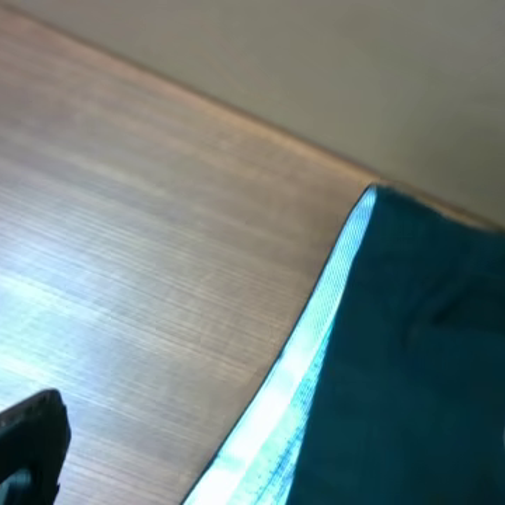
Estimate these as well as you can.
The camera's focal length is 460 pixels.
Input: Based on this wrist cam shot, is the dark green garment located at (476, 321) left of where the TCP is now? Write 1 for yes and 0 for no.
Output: 0
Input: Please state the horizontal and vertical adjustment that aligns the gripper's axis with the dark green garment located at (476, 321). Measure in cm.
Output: 13.3 cm right, then 11.6 cm down.
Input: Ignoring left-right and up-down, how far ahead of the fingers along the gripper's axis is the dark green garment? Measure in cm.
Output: About 20.1 cm.
